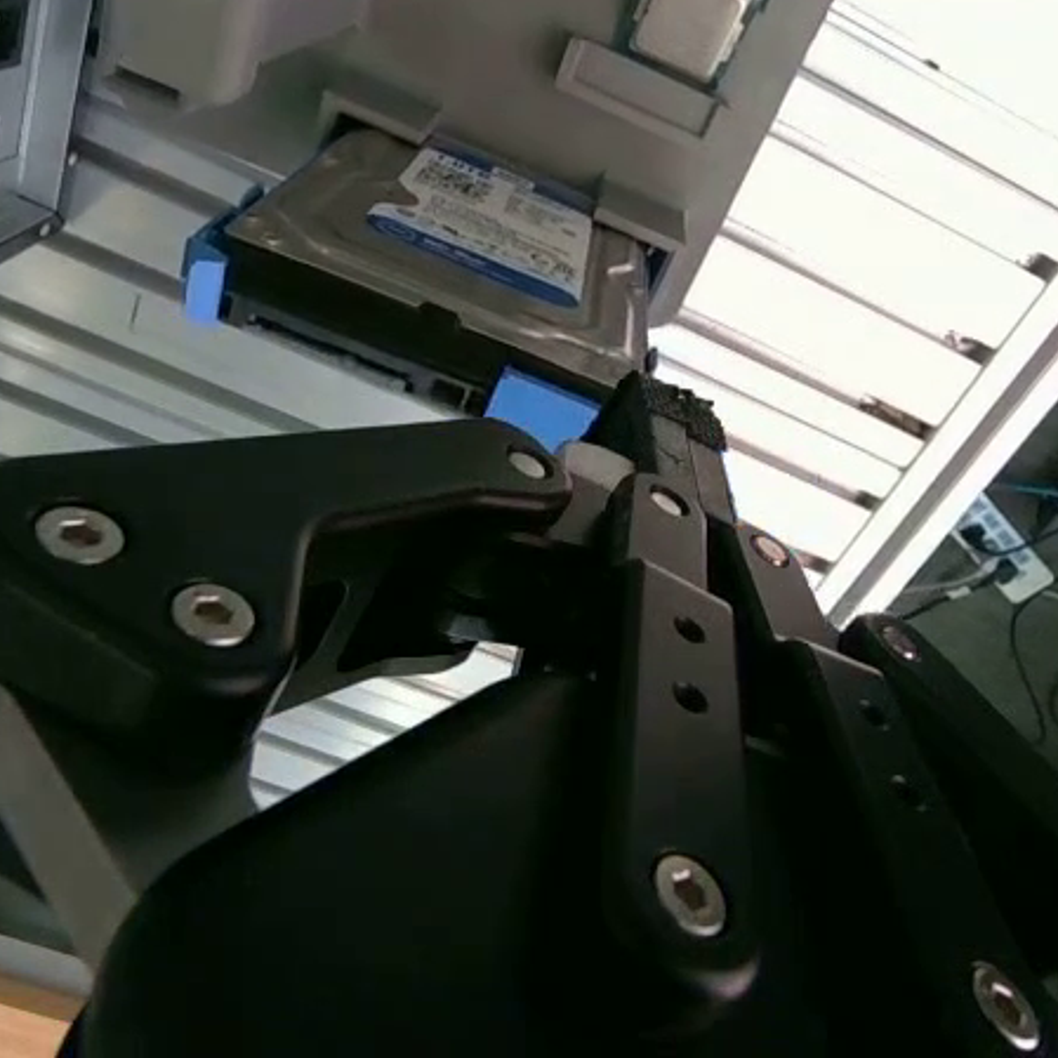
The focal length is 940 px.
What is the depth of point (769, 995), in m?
0.066
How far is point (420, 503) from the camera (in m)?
0.097
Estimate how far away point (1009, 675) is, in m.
1.539
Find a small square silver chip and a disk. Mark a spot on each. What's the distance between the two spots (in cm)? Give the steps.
Small square silver chip: pixel (689, 15), depth: about 30.1 cm
Disk: pixel (474, 220), depth: about 26.7 cm
Gap in the image plane: about 10.0 cm
Depth gap = 30.1 - 26.7 = 3.4 cm
Total distance = sqrt(gap in the image plane^2 + depth gap^2) = sqrt(10.0^2 + 3.4^2) = 10.6 cm
